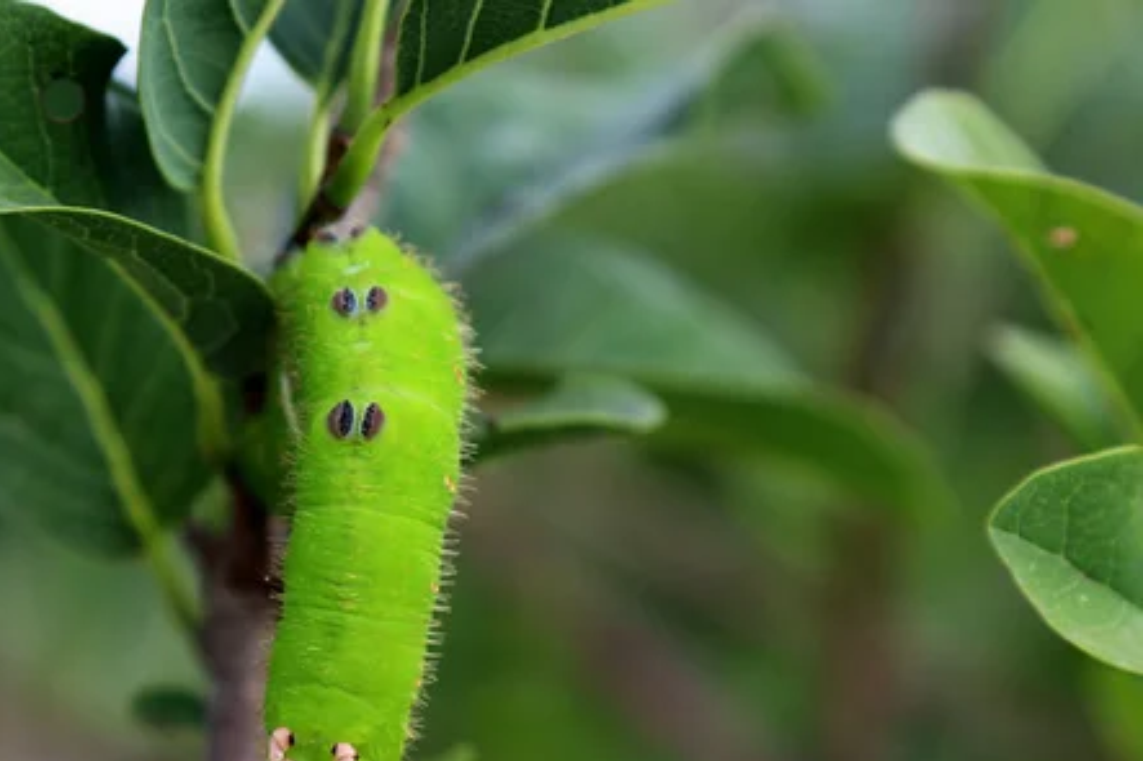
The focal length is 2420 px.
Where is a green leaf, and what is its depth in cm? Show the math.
Location: (687, 367)
Edge pixels: (476, 269), (940, 491)
Span in the image = √((940 − 476)² + (491 − 269)²) = 514 px
True span ≈ 4.1 cm
Distance from the camera = focal length × true span ÷ span in the image = 2420 × 4.1 ÷ 514 = 19.3 cm
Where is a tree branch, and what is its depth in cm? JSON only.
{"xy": [243, 702], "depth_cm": 16.2}
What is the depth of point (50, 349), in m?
0.165
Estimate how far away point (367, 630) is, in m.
0.140
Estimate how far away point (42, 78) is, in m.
0.141
